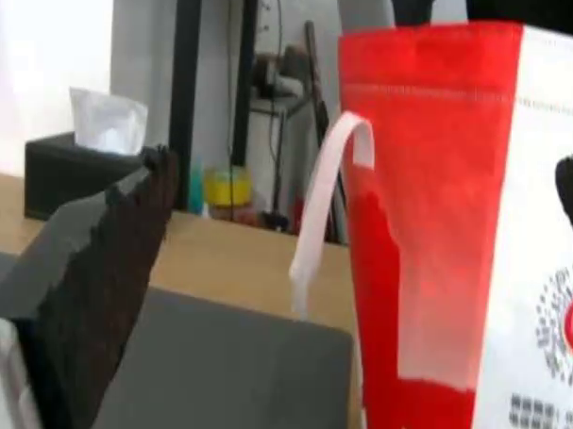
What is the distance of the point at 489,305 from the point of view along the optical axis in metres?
0.198

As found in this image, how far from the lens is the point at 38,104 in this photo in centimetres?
92.6

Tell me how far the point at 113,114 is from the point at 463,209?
702 millimetres

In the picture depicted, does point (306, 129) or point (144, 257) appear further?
point (306, 129)

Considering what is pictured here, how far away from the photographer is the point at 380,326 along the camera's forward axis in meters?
0.239

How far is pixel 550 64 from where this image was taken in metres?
0.160

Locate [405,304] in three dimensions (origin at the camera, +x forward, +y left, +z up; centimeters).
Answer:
(22.5, -5.9, -3.3)

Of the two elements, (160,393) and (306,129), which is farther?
(306,129)

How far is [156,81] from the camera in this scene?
1.044m

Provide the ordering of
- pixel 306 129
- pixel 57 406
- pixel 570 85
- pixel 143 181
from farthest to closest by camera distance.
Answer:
pixel 306 129 → pixel 570 85 → pixel 143 181 → pixel 57 406

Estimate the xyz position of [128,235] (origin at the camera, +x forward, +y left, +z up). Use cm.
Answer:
(10.5, 3.5, -0.3)

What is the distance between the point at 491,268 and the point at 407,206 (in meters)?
0.043

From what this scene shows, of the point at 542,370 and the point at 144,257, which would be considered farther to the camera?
the point at 542,370

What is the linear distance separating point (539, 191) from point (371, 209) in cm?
8.1

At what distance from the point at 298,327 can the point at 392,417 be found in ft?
1.177

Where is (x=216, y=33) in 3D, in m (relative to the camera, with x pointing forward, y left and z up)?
(1.270, 0.194, 0.381)

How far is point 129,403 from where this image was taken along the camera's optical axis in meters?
0.461

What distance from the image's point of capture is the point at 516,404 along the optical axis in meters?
0.203

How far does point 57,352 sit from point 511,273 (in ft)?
0.578

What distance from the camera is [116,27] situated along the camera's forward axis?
88.8cm

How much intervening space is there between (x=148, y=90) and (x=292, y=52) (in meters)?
1.668

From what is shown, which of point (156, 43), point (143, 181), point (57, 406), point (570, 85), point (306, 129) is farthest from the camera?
point (306, 129)

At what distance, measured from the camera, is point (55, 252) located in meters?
0.089
